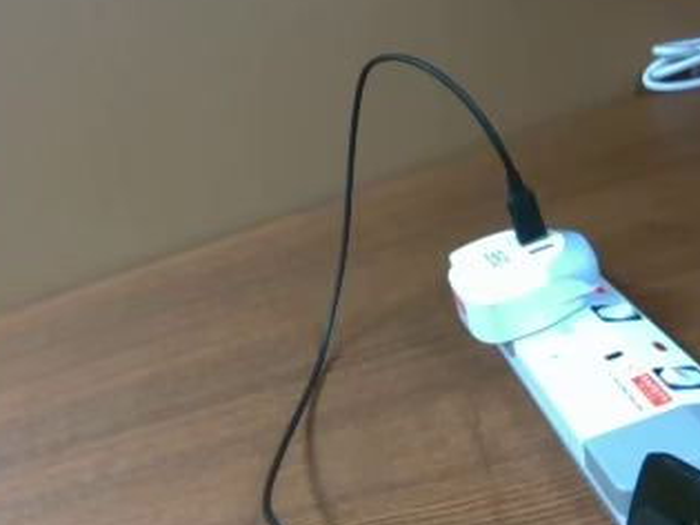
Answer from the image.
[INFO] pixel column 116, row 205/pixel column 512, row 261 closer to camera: pixel column 512, row 261
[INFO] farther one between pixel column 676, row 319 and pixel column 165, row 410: pixel column 165, row 410
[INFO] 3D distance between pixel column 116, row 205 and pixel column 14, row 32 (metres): 0.164
